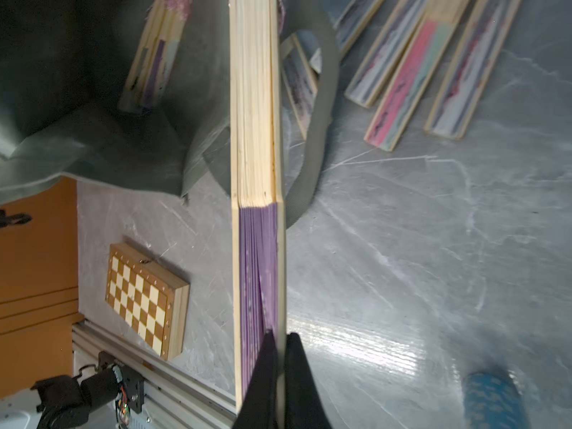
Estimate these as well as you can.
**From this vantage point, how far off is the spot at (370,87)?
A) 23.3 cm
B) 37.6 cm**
A) 23.3 cm

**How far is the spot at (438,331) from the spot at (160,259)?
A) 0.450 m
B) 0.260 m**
A) 0.450 m

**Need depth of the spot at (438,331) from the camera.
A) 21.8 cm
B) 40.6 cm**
A) 21.8 cm

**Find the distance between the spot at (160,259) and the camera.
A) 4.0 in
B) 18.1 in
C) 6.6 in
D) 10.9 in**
B) 18.1 in

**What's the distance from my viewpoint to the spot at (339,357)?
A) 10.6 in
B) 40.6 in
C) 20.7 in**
A) 10.6 in

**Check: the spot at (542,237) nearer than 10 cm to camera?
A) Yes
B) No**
B) No

